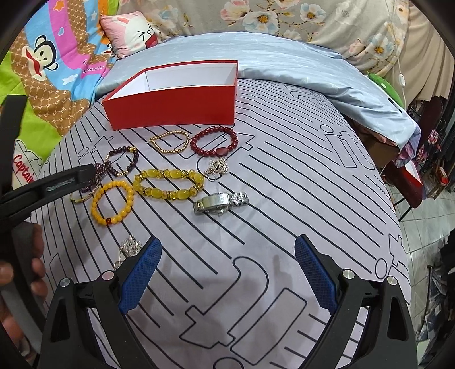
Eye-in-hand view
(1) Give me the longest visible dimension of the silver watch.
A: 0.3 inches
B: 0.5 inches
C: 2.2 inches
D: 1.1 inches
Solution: C
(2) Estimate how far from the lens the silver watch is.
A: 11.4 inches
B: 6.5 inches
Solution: B
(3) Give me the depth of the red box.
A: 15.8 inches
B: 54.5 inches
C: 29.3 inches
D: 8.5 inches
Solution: D
